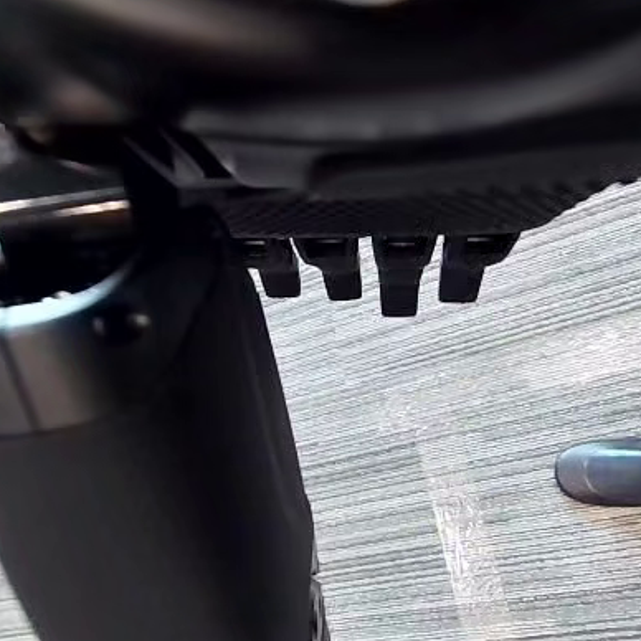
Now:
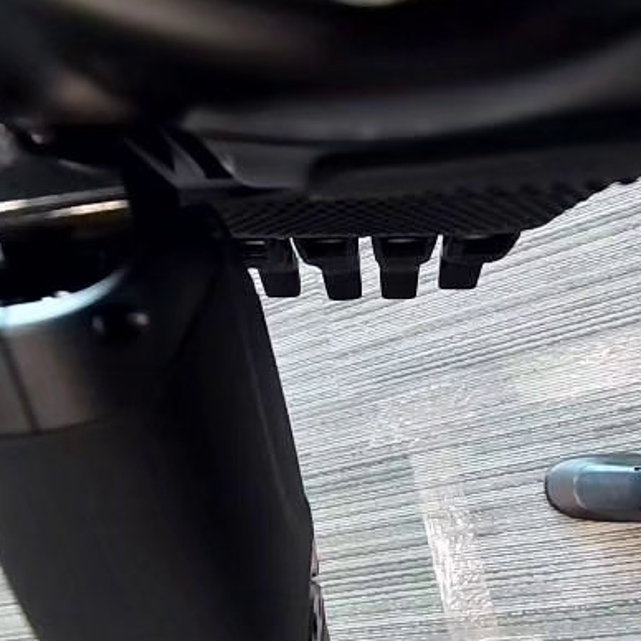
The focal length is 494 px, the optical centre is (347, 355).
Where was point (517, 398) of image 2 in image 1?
[527, 385]
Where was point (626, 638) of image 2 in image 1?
[639, 622]
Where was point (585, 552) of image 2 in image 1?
[597, 537]
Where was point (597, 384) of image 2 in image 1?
[606, 369]
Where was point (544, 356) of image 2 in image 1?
[553, 341]
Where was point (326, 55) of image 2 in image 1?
on the gripper
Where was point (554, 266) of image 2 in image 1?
[562, 251]
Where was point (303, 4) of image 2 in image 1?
on the gripper
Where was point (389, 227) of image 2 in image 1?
on the gripper
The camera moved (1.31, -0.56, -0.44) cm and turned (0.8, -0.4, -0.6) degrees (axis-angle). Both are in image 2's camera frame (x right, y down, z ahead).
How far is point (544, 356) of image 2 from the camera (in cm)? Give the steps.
In image 1: (553, 341)
Lens distortion: small
With the camera's turn undone = (553, 341) rotated by (-0.8, 0.4, 0.6) degrees = (557, 350)
Disparity in x = 557 − 544 = 13 px
Pixels from centre = 557 − 347 = 210 px
Depth = (focal length × move right − pixels from centre × move ahead) ÷ disparity = (494 × 1.31 − 210 × (-0.44)) ÷ 13 = (647.14 − (-92.4)) ÷ 13 = 739.54 ÷ 13 = 56.9 cm
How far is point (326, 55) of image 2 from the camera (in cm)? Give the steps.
In image 1: it moves with the camera, so can't triangulate
Estimated depth ≈ 4.1 cm
